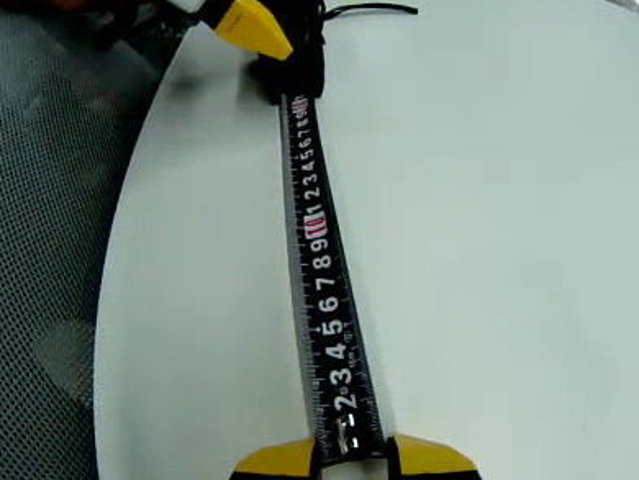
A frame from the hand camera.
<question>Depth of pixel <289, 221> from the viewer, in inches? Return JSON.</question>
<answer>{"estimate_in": 6.9}</answer>
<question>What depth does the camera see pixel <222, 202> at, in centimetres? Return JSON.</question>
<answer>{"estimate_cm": 19.3}</answer>
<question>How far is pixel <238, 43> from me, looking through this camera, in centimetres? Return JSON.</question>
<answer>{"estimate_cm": 18.3}</answer>
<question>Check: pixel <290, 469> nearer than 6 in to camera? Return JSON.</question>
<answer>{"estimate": true}</answer>
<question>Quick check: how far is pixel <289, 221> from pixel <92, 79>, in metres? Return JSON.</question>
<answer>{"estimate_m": 0.241}</answer>
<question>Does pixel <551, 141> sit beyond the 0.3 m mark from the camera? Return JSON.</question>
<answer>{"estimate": false}</answer>
